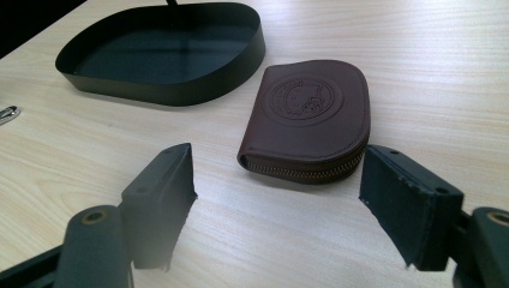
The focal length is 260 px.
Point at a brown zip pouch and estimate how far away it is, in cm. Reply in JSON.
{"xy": [306, 136], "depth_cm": 17.1}
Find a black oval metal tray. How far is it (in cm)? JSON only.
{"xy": [171, 55], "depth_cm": 33.2}
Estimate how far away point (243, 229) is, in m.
0.170
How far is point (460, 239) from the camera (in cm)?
6.4
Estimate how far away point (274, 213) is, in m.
0.172
